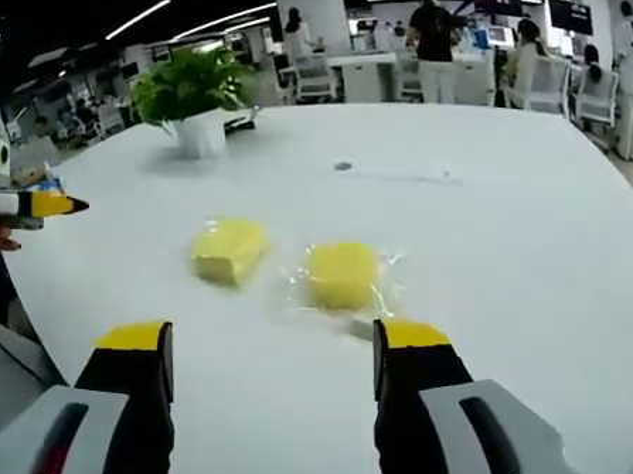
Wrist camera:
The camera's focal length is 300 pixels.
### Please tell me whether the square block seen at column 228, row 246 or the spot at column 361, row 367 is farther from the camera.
The square block seen at column 228, row 246.

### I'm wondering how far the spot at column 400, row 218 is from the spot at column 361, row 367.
24.5 centimeters.

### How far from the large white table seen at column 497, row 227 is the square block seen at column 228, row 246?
37.9 centimeters.

